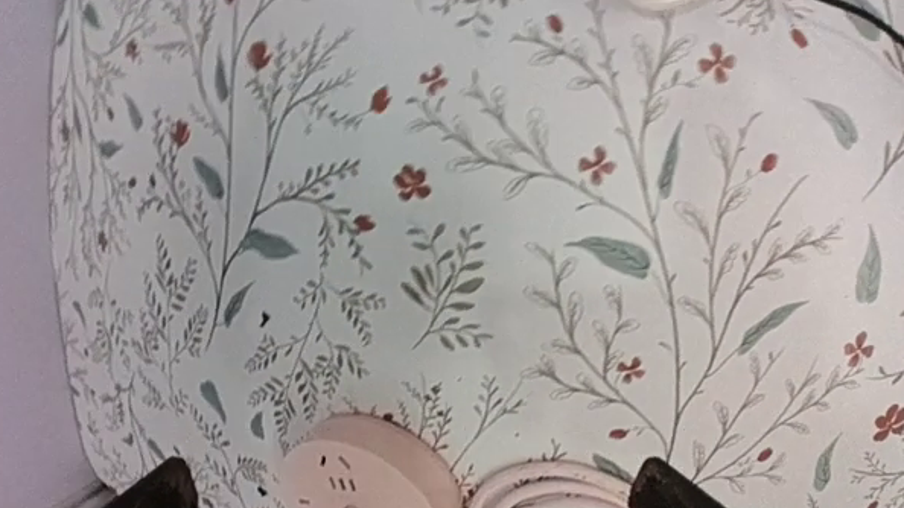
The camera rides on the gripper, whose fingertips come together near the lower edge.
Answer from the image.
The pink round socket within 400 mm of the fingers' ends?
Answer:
Yes.
